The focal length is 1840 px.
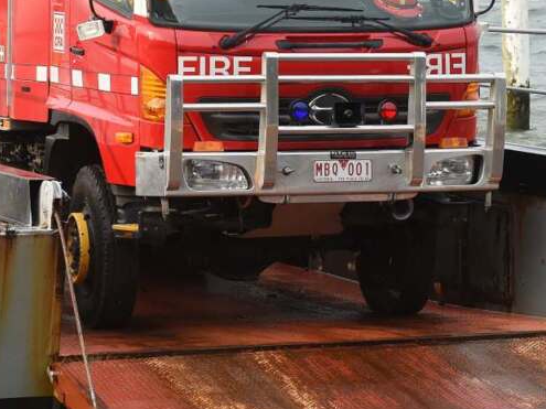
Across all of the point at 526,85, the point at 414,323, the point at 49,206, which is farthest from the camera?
the point at 526,85

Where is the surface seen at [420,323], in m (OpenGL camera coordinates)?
(0.84, -0.68, -10.56)

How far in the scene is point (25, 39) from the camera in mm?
10563

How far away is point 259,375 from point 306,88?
1.46 metres

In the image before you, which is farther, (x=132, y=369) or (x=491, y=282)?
(x=491, y=282)

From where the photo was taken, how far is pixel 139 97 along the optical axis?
928 cm

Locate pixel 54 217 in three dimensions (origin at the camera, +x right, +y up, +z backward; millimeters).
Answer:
(-1074, -65, -9000)

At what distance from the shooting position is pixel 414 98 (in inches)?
362

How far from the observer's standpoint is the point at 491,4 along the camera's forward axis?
1020 centimetres

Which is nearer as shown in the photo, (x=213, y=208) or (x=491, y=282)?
(x=213, y=208)

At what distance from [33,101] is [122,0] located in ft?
4.46

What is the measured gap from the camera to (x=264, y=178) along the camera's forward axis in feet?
29.6

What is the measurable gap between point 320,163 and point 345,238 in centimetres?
139

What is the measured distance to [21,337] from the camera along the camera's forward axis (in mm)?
9032

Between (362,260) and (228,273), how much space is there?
905 millimetres

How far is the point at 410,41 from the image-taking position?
9511 millimetres

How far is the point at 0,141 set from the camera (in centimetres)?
1119

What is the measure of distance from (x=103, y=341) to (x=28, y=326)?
70 cm

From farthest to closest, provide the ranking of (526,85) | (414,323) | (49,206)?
(526,85) → (414,323) → (49,206)

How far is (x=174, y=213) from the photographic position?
30.5 ft

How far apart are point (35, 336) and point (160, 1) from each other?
179 cm

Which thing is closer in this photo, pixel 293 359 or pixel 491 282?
pixel 293 359

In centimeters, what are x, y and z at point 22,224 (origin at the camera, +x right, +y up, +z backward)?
(-123, -10, -898)
